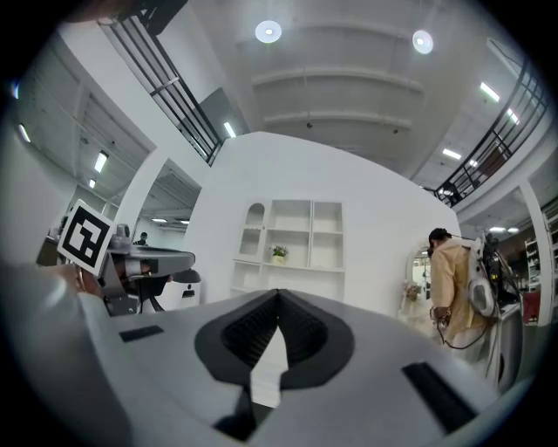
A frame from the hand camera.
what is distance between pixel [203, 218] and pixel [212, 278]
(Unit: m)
The distance is about 0.869 m.
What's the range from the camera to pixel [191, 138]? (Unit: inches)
76.5 in, roughly.
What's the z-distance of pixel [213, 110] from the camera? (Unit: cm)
Pixel [213, 110] sits about 350.4 cm away.
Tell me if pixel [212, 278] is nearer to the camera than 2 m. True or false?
true
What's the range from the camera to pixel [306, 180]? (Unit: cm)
Its depth is about 161.9 cm.
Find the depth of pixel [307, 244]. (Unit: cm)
Roughly 132.5 cm.
